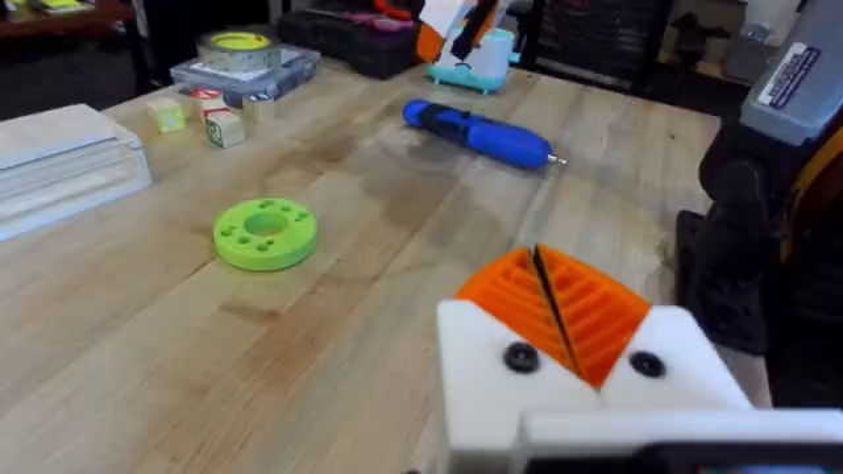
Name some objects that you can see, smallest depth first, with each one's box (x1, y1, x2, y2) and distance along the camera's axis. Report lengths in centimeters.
green plastic ring: [213, 199, 317, 271]; 44.4 cm
wooden toy block: [205, 111, 245, 147]; 55.2 cm
wooden toy block: [148, 97, 186, 133]; 57.2 cm
blue electric screwdriver: [403, 99, 561, 169]; 58.4 cm
wooden toy block: [191, 90, 229, 125]; 58.9 cm
wooden toy block: [244, 93, 275, 124]; 61.4 cm
tape roll: [198, 30, 281, 72]; 65.1 cm
black tool case: [278, 11, 418, 79]; 77.0 cm
pink scissors: [303, 9, 415, 32]; 80.9 cm

